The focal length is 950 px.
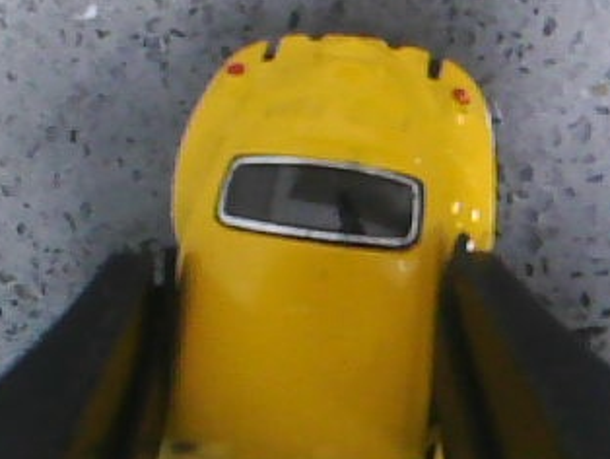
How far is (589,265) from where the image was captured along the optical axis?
0.150 meters

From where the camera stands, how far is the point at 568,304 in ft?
0.499

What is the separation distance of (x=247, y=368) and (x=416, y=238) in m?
0.025

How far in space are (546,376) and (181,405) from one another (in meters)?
0.046

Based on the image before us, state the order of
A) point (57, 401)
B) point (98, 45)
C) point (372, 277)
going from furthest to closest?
point (98, 45) > point (372, 277) > point (57, 401)

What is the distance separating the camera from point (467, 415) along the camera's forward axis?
0.106m

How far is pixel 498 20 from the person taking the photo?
146 millimetres

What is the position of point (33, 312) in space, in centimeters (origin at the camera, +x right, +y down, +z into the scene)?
(-5.0, 1.5, 18.0)

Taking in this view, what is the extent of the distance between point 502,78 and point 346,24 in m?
0.026

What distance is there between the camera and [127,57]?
16.5 centimetres

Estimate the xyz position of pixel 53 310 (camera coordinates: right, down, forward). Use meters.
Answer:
(-0.046, 0.015, 0.179)

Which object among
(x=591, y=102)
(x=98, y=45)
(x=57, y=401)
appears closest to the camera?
(x=57, y=401)

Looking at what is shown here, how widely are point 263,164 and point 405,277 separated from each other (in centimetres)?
2.2

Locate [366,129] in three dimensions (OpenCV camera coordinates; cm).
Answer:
(0.8, -1.2, 11.8)

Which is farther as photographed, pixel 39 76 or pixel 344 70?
pixel 39 76

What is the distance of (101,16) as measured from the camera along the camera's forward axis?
0.165m

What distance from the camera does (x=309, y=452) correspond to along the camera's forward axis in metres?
0.112

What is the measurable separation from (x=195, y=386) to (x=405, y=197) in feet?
0.109

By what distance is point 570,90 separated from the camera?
145 millimetres

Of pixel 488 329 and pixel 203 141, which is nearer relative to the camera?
pixel 488 329

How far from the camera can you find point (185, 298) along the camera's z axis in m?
0.118

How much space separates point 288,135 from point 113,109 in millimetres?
60

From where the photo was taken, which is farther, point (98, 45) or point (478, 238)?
point (98, 45)
